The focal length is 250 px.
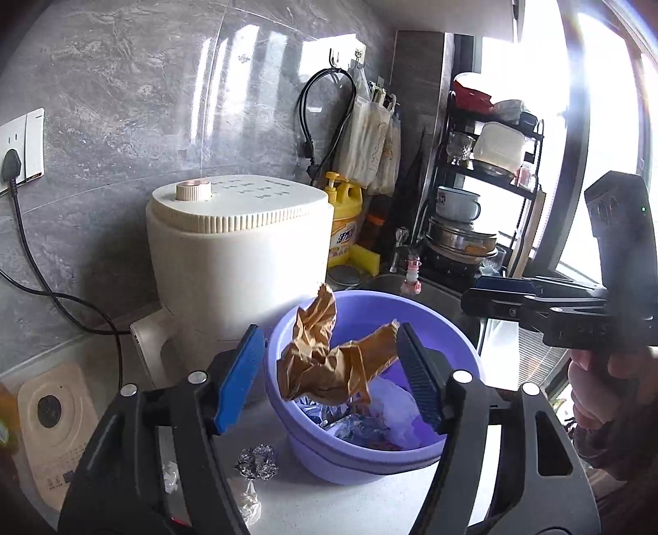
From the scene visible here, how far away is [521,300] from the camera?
0.403ft

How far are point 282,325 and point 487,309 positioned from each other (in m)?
0.166

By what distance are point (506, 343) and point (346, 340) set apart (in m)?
0.441

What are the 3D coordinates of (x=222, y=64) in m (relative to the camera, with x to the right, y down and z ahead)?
(-0.169, -0.318, 0.283)

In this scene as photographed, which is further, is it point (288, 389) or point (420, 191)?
point (420, 191)

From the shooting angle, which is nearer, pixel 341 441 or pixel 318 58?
pixel 341 441

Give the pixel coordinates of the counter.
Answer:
(329, 506)

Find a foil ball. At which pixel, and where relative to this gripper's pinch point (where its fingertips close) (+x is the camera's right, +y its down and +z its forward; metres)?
(257, 462), offset (-0.074, 0.173, 0.067)

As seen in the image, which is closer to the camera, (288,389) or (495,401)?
(495,401)

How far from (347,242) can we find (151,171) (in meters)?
0.482

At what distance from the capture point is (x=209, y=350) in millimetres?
231

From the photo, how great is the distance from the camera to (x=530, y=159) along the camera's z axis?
1.624 feet

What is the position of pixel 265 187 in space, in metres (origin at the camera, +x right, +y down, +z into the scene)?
(-0.077, -0.092, 0.292)

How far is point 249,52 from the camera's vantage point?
30.5 cm

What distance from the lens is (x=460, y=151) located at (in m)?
0.591

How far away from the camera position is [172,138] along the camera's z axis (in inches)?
11.34

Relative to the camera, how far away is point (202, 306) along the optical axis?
208 mm

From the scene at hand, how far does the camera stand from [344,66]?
0.481 meters

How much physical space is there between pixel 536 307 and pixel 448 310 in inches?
20.60
